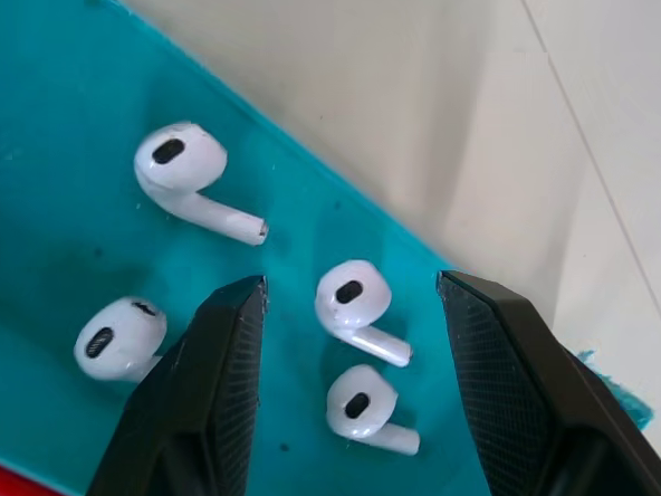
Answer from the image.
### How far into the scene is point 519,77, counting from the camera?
13.8cm

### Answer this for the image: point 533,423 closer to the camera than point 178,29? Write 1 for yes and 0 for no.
1

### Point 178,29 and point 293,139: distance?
3.8cm

